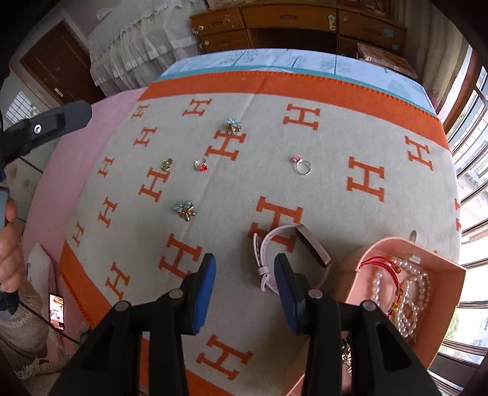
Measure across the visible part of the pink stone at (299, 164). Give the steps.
True size ≈ 2.4 cm
Opposite edges: (292, 159), (310, 172)
Size in pixels = √((310 − 292)² + (172 − 159)²) = 22 px
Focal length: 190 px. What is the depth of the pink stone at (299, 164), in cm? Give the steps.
Distance = focal length × true size ÷ size in pixels = 190 × 2.4 ÷ 22 = 20.7 cm
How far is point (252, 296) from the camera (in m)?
0.161
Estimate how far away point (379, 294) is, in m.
0.125
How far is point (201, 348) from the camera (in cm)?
15.1
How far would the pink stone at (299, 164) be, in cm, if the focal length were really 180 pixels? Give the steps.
Distance = focal length × true size ÷ size in pixels = 180 × 2.4 ÷ 22 = 19.6 cm
